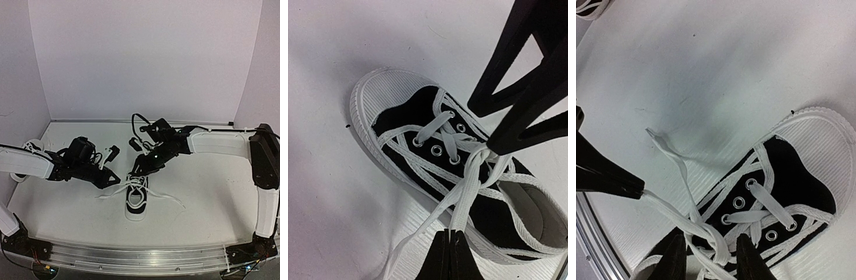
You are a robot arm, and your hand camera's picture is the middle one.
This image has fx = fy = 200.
From the tips of the fingers, how far forward along the approach axis is the white sole at pixel (378,102)?
Answer: 0.088 meters ahead.
The white sole at pixel (378,102), left or right of the fingertips, and how much?
Answer: Around 0.061 meters to the left.
